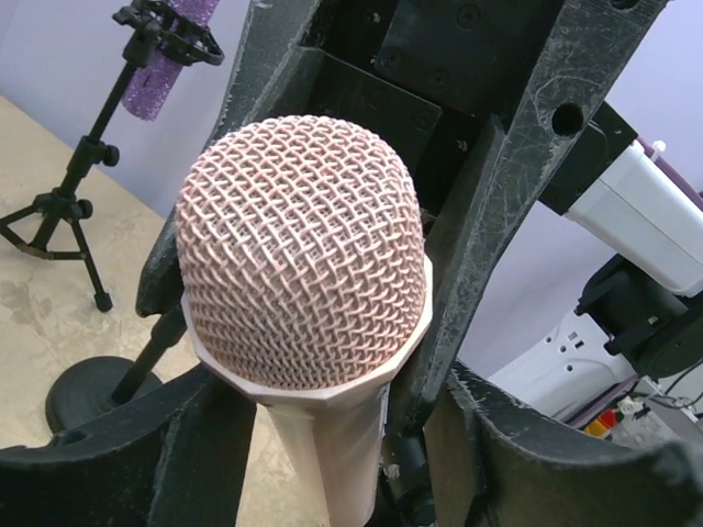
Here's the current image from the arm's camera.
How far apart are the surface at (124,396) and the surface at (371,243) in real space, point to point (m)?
0.444 m
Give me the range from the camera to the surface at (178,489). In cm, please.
8.0 cm
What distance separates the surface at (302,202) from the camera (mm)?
69 mm
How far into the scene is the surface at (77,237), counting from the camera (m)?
0.499 m
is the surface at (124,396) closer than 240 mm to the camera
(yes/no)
no
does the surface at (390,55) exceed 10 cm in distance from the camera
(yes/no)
yes
